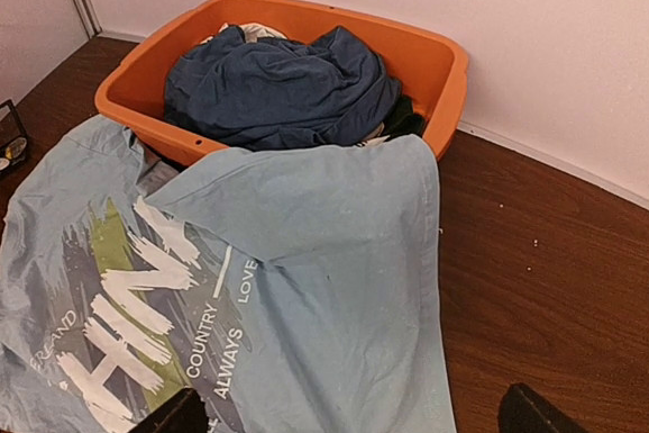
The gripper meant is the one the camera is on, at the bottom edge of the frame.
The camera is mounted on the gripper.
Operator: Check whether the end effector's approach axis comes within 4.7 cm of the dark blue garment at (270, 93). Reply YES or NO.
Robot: NO
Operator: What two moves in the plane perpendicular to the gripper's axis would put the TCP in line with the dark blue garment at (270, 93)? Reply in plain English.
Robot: Aligning the claw with the dark blue garment at (270, 93) in gripper coordinates takes 8.8 cm left and 4.2 cm up.
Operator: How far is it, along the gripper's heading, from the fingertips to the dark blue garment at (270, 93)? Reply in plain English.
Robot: The along-axis distance from the fingertips to the dark blue garment at (270, 93) works out to 35.9 cm.
